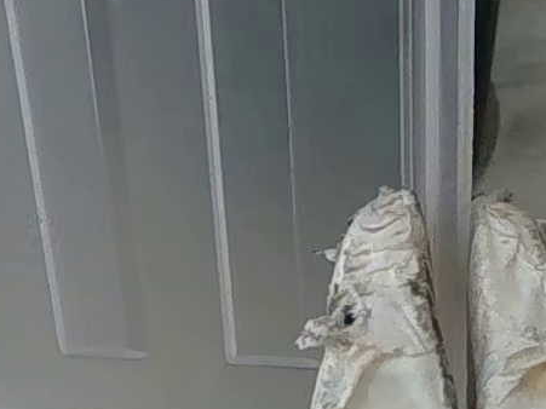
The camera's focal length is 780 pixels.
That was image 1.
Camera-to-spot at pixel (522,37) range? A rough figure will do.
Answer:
148 centimeters
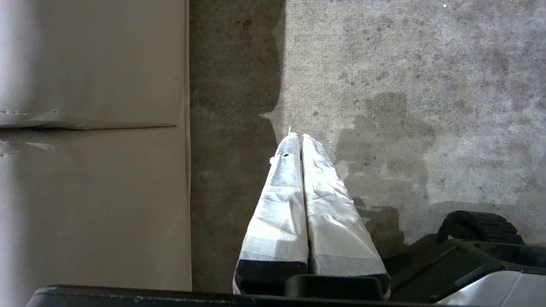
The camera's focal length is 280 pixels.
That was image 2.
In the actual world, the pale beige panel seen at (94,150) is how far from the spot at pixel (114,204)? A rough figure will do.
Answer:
5 centimeters
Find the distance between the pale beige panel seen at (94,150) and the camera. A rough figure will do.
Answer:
19 centimeters
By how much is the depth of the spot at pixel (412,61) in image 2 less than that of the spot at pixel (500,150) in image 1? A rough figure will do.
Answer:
71 centimeters
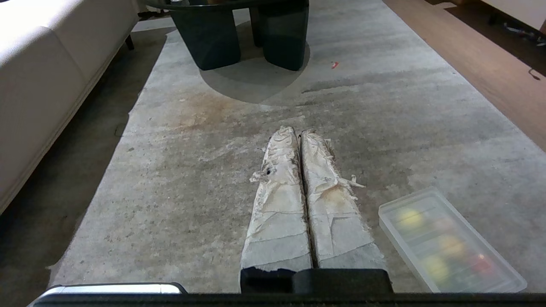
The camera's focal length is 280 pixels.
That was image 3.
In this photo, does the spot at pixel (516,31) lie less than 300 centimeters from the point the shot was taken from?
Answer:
yes
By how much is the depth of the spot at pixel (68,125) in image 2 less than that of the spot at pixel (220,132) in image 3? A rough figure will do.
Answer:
94 centimeters
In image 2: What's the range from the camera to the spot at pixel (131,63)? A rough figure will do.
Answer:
22 centimeters
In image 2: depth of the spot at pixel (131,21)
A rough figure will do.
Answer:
21 centimeters
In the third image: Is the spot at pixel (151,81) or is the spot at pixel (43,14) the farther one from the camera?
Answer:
the spot at pixel (151,81)
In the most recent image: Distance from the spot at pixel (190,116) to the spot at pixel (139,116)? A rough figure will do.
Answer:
25 centimeters
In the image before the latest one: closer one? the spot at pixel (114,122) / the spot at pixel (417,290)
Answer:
the spot at pixel (114,122)
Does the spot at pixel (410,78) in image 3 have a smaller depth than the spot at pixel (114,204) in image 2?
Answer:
no
